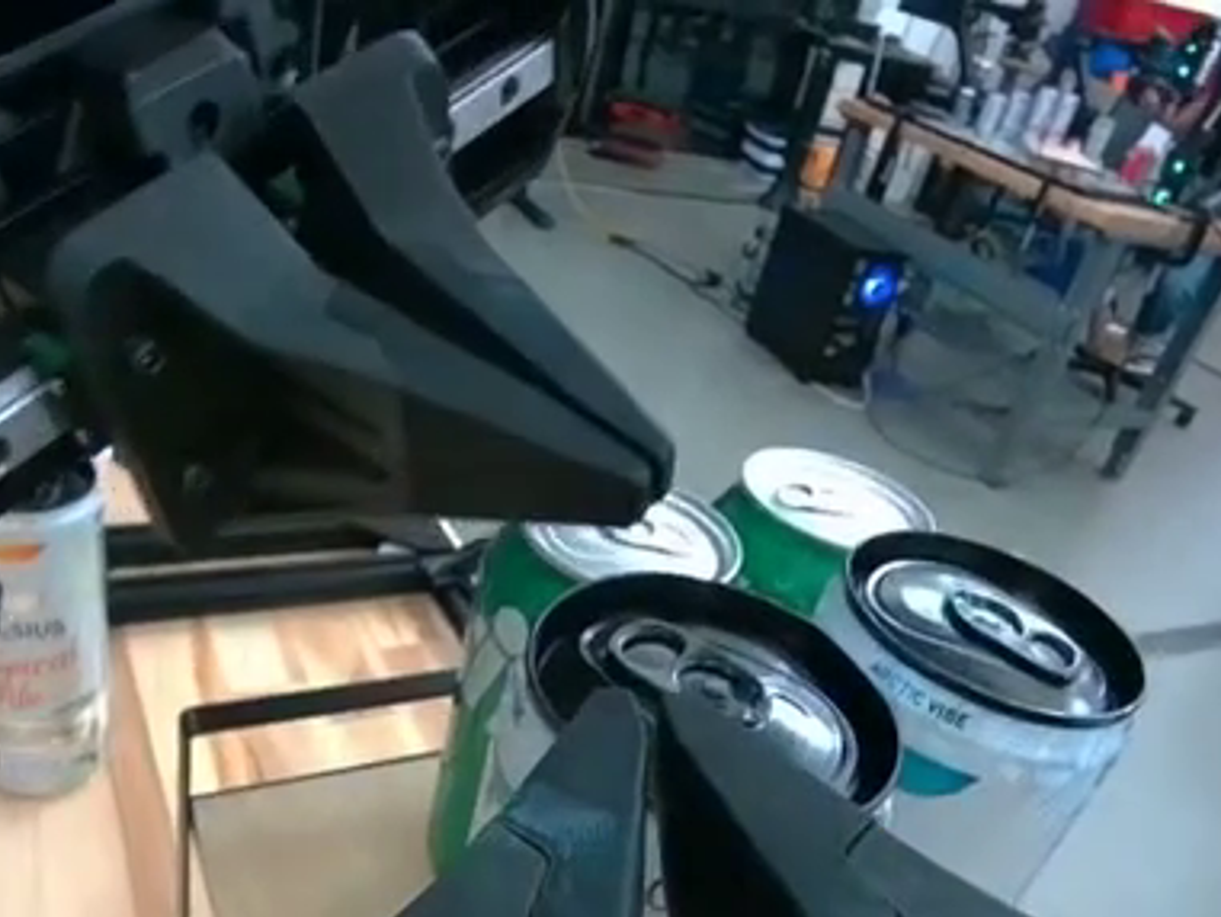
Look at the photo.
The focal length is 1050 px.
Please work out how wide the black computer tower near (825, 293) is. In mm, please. 432 mm.
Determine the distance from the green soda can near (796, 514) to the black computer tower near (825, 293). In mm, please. 3269 mm.
